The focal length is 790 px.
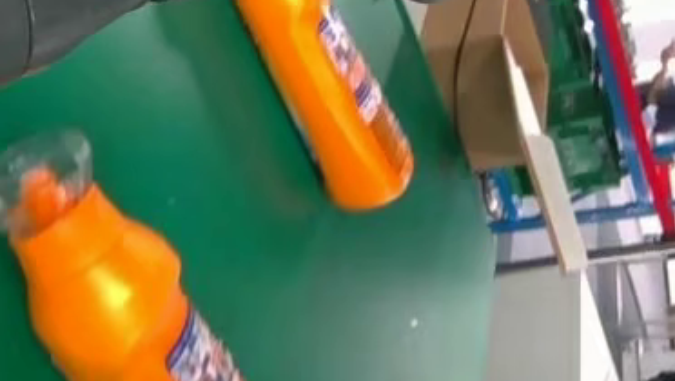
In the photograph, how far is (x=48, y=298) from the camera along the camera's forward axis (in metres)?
0.356

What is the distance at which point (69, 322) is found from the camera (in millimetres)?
357

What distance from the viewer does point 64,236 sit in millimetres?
349

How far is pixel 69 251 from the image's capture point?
0.351 m

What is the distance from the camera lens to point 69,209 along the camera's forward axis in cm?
35.1
